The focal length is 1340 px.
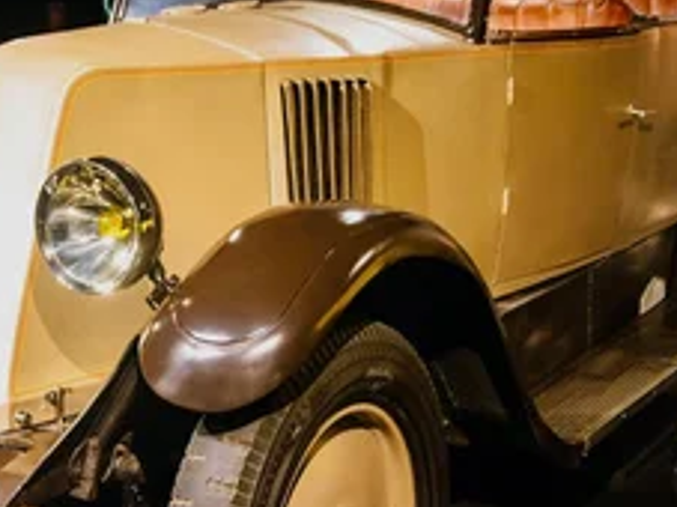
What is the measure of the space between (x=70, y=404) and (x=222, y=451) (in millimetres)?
490

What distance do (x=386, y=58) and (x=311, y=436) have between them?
1.15 meters

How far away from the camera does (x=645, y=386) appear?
383 centimetres

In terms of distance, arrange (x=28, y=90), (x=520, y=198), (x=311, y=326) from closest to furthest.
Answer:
(x=311, y=326) → (x=28, y=90) → (x=520, y=198)

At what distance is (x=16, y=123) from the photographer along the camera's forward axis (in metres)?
2.80

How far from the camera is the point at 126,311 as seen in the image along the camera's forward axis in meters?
2.86

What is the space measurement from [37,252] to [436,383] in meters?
1.03

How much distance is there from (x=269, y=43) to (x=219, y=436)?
113 cm

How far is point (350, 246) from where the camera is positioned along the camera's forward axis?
2.52 m

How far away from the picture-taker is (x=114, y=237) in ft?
8.12

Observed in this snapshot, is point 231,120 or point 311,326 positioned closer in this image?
point 311,326

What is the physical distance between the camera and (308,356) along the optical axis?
238 centimetres

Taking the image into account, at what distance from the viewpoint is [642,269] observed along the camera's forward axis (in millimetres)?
4743

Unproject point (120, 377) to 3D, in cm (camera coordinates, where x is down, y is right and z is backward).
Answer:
(23, -40, -246)

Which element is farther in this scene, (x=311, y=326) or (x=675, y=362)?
(x=675, y=362)

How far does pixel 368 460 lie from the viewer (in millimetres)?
2789

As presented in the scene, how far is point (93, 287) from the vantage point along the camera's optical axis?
2.49m

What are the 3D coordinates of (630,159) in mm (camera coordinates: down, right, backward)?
(-311, 962, -4458)

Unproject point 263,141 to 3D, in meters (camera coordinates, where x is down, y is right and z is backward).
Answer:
(-0.26, -0.17, -3.07)

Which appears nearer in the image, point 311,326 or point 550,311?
point 311,326

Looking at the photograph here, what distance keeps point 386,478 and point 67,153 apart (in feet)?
3.16

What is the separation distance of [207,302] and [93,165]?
1.17 ft

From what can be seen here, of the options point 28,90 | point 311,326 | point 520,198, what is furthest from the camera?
point 520,198
